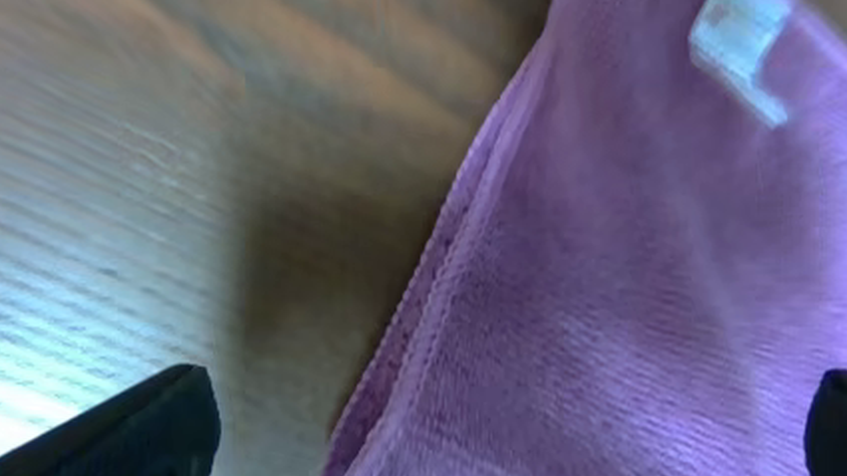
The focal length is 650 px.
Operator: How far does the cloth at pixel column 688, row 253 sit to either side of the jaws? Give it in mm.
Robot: right: 48mm
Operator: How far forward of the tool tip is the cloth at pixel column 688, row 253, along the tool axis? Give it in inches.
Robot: about 2.7in
